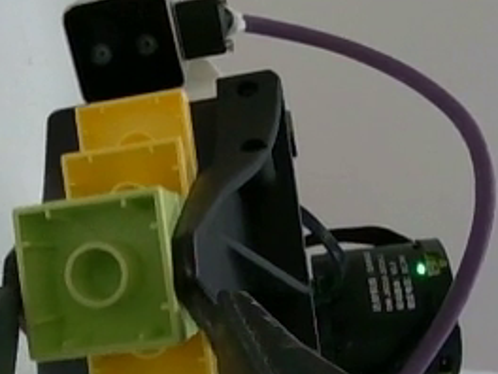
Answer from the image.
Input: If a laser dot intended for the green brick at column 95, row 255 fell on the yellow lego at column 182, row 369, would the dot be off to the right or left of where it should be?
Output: right
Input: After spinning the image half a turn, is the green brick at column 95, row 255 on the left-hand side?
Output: no
